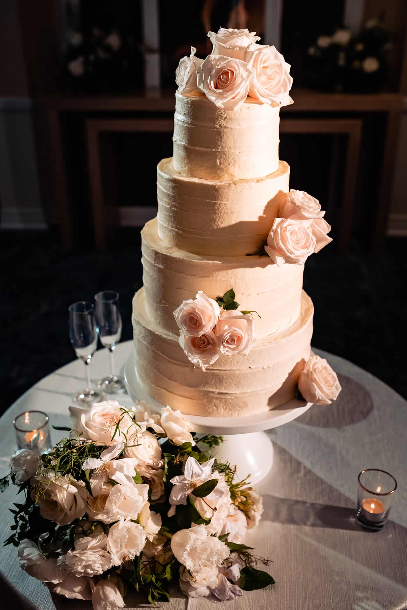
[INFO] deeper of the spot at pixel column 362, row 444 and the four tiered wedding cake at column 230, row 247: the spot at pixel column 362, row 444
[INFO] the champagne flute at column 84, row 346 depth value: 1.58 meters
[INFO] farther from camera (the second champagne flute at column 109, row 335 vs the spot at pixel column 238, row 97): the second champagne flute at column 109, row 335
[INFO] estimated depth of the glass votive holder at column 375, row 497: 1.34 meters
[INFO] d(the second champagne flute at column 109, row 335, the champagne flute at column 84, row 346): 0.07 meters
[INFO] the spot at pixel column 219, row 98 depth: 1.22 meters
